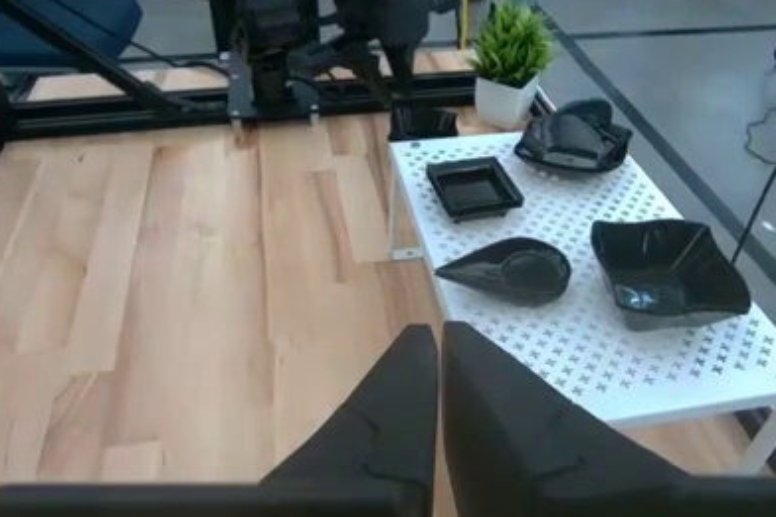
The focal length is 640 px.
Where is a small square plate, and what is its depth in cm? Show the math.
Pixel: (474, 187)
Endpoints: (436, 194), (513, 183)
Apparent span = sqrt((513 - 436)**2 + (194 - 183)**2) = 78 px
Actual span ~ 6.4 cm
Distance = focal length * actual span / apparent span = 640 * 6.4 / 78 = 52.5 cm
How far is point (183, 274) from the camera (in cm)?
66.1
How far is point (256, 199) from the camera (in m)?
0.757
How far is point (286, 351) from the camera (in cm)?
58.8
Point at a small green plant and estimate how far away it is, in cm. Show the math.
Pixel: (513, 40)
Endpoints: (497, 82), (533, 9)
Apparent span = sqrt((533 - 497)**2 + (82 - 9)**2) = 81 px
Actual span ~ 10.1 cm
Distance = focal length * actual span / apparent span = 640 * 10.1 / 81 = 79.8 cm
